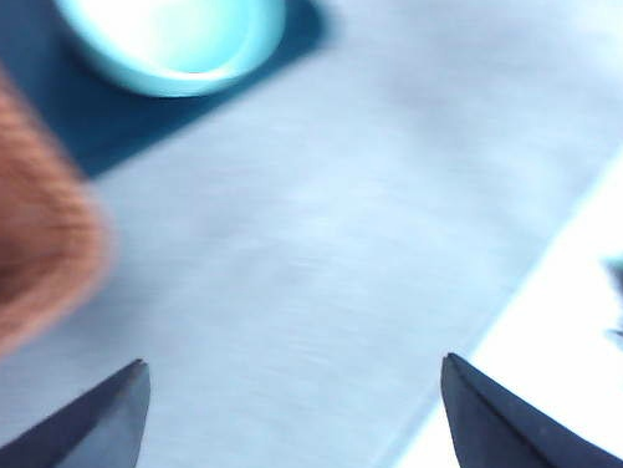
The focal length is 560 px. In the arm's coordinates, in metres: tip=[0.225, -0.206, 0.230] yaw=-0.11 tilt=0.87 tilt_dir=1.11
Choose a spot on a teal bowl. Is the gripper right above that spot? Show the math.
Teal bowl: at (173, 18)
Going straight down, the gripper lands at: (150, 452)
Error right in the picture ≈ -0.018 m (as if seen from straight overhead; perspective puts the point's pixel right of the landing spot)
Error up in the picture ≈ 0.274 m
Picture right, in the arm's axes = (cos(yaw), sin(yaw)) = (cos(-0.11), sin(-0.11)) = (0.994, -0.110)
Picture up, in the arm's axes = (-sin(yaw), cos(yaw)) = (0.110, 0.994)
Move = error right × picture right + error up × picture up = -0.018 × (0.994, -0.110) + 0.274 × (0.110, 0.994) = (0.012, 0.274) m
Goal = tip + move = (0.225, -0.206) + (0.012, 0.274) = (0.237, 0.068) m
Distance to move = √(0.012² + 0.274²) = 0.274 m
Lined up (within 0.02 m)? 0.274 ≥ 0.02, so no
